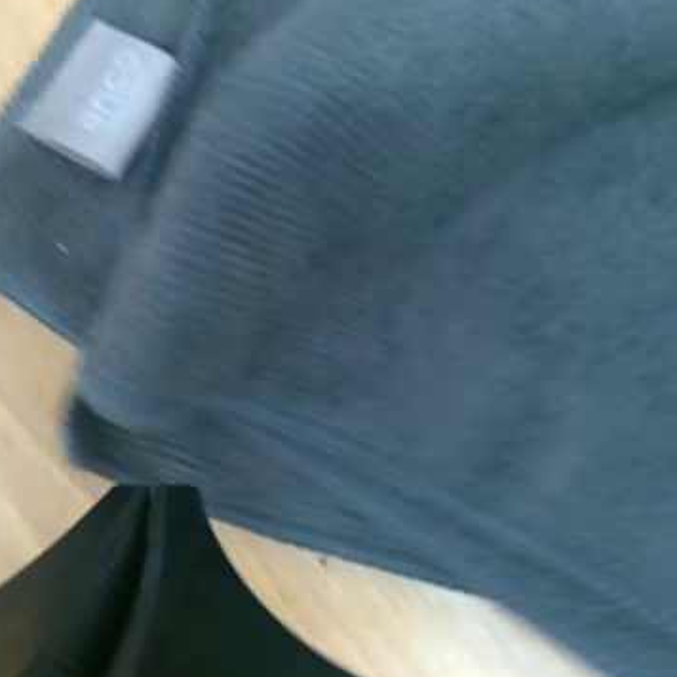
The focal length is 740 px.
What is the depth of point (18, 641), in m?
0.068
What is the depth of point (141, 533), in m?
0.103
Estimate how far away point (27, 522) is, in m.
0.155
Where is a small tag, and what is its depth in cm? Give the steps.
Pixel: (96, 111)
Opposite edges: (67, 154), (134, 37)
Size in pixels = sqrt((134 - 67)**2 + (154 - 37)**2) = 135 px
True size ~ 3.1 cm
Distance from the camera = focal length * true size / size in pixels = 740 * 3.1 / 135 = 17.0 cm
